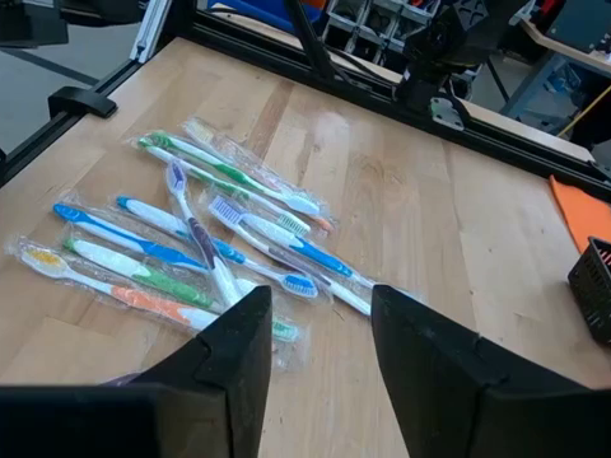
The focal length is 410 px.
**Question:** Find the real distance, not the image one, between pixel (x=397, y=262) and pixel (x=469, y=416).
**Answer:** 34.8 cm

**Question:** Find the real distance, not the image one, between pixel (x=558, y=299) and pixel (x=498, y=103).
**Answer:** 286.1 cm

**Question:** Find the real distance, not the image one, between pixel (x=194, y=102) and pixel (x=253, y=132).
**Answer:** 8.1 cm

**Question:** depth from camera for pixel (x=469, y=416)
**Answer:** 6.3 cm

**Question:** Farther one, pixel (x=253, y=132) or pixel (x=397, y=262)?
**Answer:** pixel (x=253, y=132)

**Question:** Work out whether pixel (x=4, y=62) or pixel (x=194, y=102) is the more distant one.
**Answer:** pixel (x=4, y=62)

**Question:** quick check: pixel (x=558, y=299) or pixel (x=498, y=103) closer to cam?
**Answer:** pixel (x=558, y=299)

